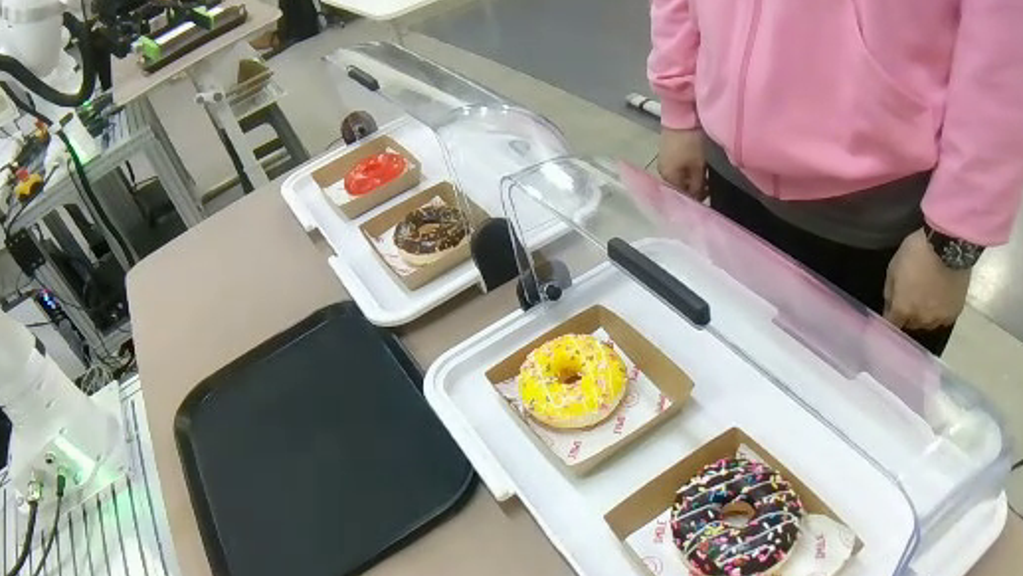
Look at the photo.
If this image were shown on a transparent display and viewed from its front, is the yellow donut @ [570, 383] to the left or right of the sprinkle donut @ [739, 511]?
a: right
b: left
b: left
Scanning the photo from right to left, which object comes up first: the sprinkle donut @ [739, 511] or the yellow donut @ [570, 383]?
a: the yellow donut
b: the sprinkle donut
b: the sprinkle donut
If a level laser beam moves upward across the image from its bottom, which of the yellow donut @ [570, 383] or the sprinkle donut @ [739, 511] does it cross first?
a: the sprinkle donut
b: the yellow donut
a: the sprinkle donut
Looking at a transparency of this image from its reverse side, is the black tray @ [321, 462] to the right or left?
a: left
b: right
b: right
